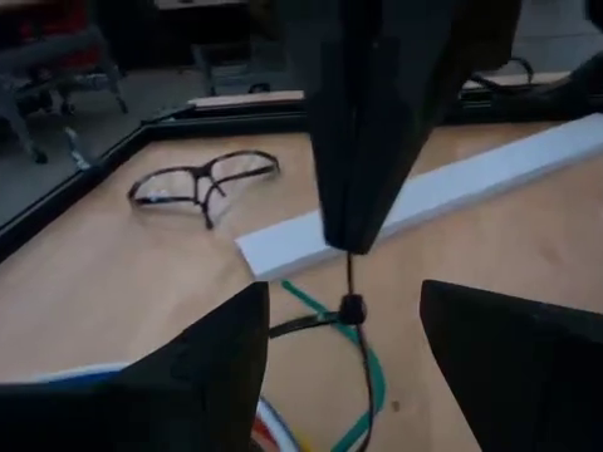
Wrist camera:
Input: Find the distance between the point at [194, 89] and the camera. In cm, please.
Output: 391.8 centimeters.
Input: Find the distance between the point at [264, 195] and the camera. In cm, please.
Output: 38.0 centimeters.
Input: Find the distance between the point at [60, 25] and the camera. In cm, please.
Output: 349.1 centimeters.
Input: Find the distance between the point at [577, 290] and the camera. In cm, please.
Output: 23.2 centimeters.
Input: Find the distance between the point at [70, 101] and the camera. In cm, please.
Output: 409.0 centimeters.
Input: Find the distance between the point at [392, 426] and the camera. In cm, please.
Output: 18.2 centimeters.
